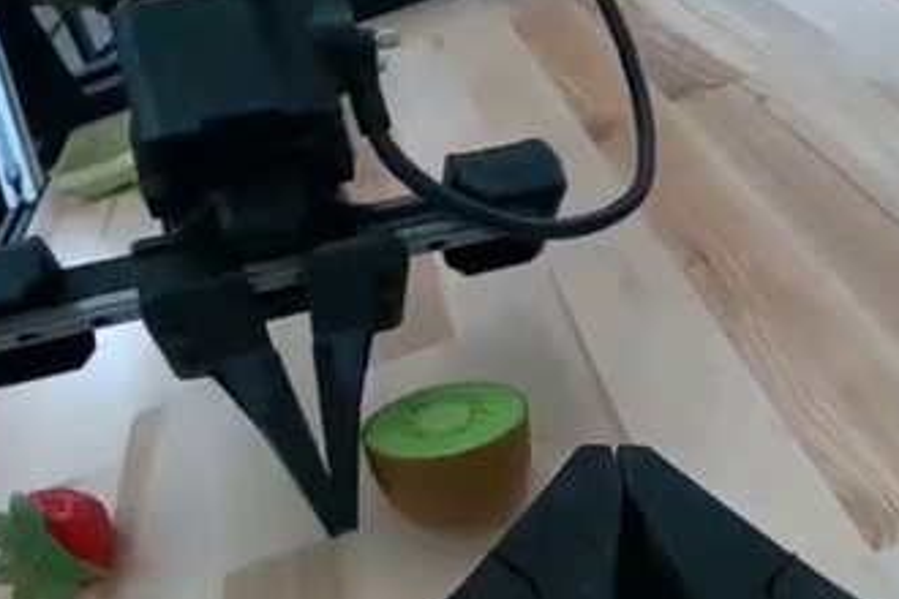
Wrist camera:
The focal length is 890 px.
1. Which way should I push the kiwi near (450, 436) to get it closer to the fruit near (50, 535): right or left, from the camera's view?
left
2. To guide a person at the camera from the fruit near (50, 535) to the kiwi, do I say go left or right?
right
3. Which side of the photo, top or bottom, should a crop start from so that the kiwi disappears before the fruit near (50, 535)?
top
